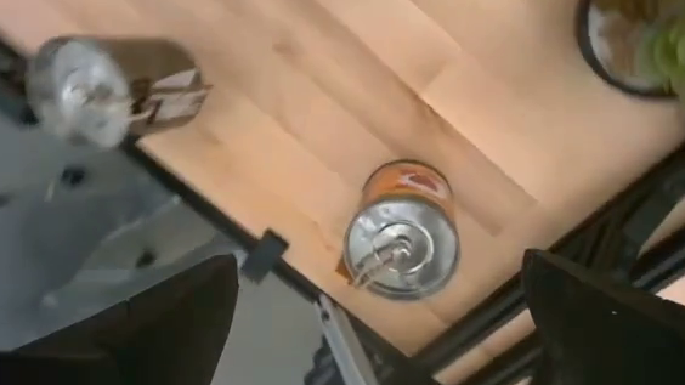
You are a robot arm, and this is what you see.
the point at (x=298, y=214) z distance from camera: 35.9cm
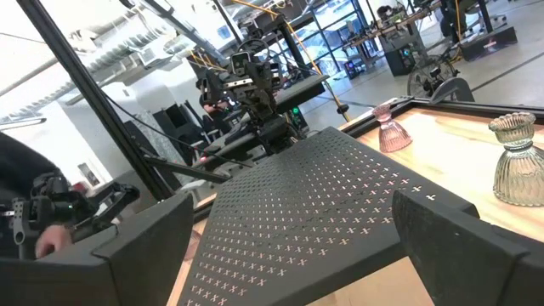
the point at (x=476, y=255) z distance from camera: 6.7cm
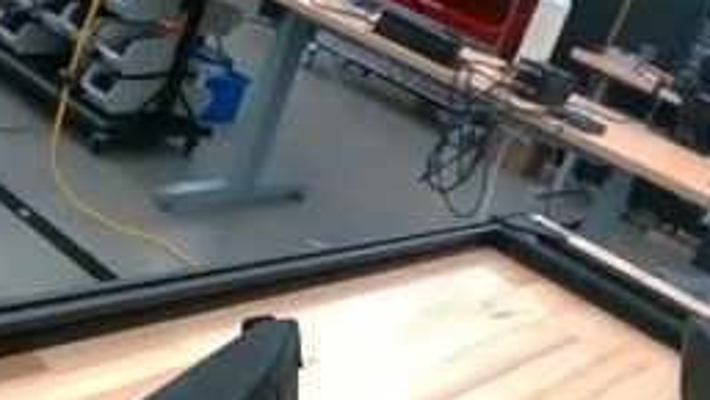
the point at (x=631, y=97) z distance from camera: 385.7cm
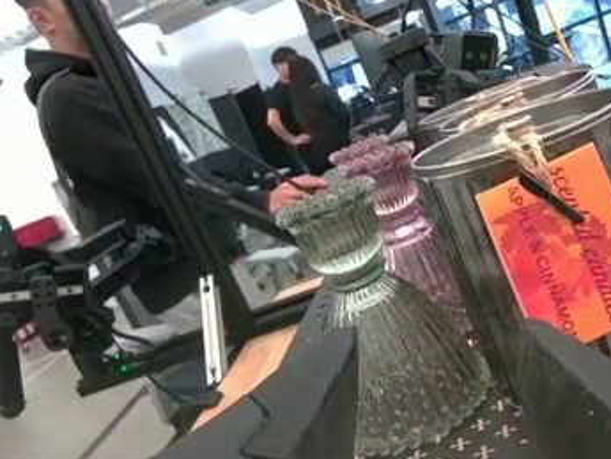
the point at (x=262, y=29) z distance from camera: 507.3cm
